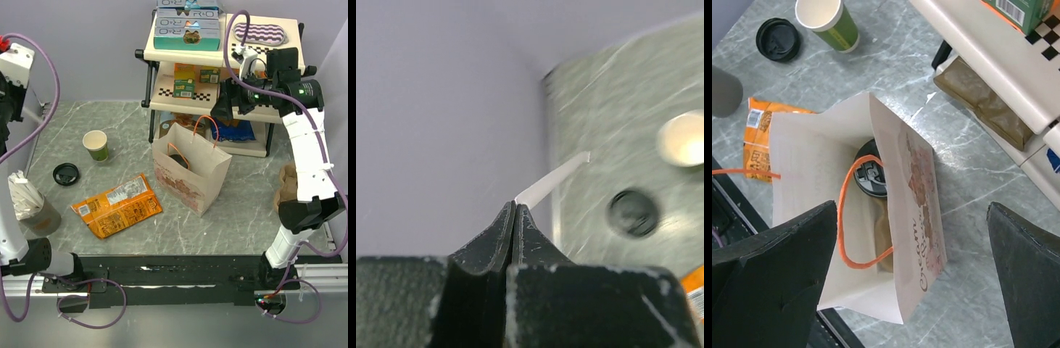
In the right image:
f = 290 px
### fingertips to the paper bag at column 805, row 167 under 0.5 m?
yes

